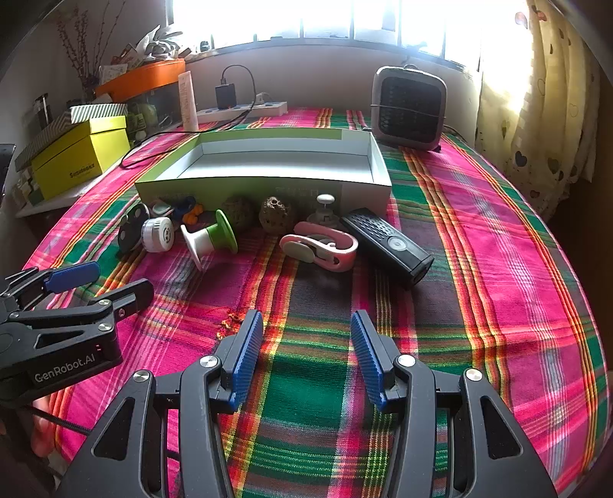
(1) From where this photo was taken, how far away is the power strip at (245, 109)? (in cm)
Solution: Estimated at 46.3 cm.
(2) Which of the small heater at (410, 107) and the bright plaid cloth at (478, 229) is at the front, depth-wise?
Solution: The bright plaid cloth, I think.
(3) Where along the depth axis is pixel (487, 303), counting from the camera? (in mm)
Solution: Looks like 128 mm.
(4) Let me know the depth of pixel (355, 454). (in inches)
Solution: The camera is 3.0 in from pixel (355, 454).
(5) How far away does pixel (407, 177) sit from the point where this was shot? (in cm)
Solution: Looks like 24.9 cm.
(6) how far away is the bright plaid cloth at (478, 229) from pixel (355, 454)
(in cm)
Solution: roughly 21.6 cm
